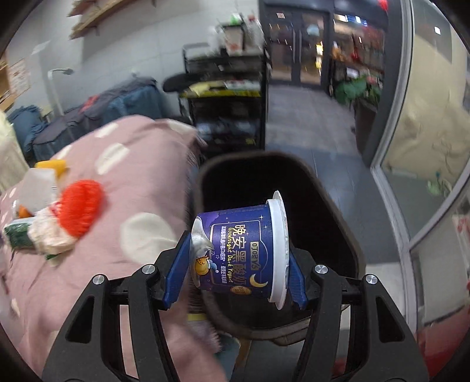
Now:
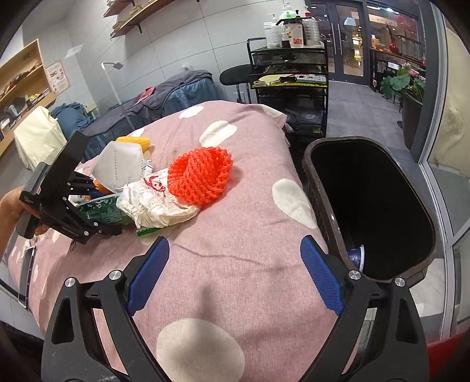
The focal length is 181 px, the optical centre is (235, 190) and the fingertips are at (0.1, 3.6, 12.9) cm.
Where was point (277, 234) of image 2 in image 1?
[115, 273]
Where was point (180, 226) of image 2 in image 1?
[66, 254]
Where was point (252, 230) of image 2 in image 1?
[97, 267]
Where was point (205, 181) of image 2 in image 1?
[73, 216]
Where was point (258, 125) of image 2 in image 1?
[151, 147]
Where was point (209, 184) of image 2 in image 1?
[76, 219]
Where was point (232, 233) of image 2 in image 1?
[85, 268]
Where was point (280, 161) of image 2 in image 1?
[149, 191]
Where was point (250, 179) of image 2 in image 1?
[113, 213]
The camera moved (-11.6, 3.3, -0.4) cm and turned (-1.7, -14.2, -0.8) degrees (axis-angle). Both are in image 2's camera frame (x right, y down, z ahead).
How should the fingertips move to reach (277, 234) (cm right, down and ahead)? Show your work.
In image 1: (115, 273)
Lens distortion: too large to triangulate
Estimated depth ≈ 15.8 cm
Right of the camera ≈ 3.8 cm
Down from the camera ≈ 4.0 cm
Offset = (right, down, depth) - fingertips = (3.8, 4.0, 15.8) - (0.1, 3.6, 12.9) = (3.7, 0.4, 2.9) cm
If I closed now, would that point be between the fingertips? no
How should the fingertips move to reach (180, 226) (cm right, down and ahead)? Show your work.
In image 1: (66, 254)
Lens distortion: too large to triangulate
Estimated depth ≈ 20.2 cm
Right of the camera ≈ -6.4 cm
Down from the camera ≈ 4.2 cm
Offset = (right, down, depth) - fingertips = (-6.4, 4.2, 20.2) - (0.1, 3.6, 12.9) = (-6.5, 0.6, 7.3) cm
If I closed now, would that point be between the fingertips? no
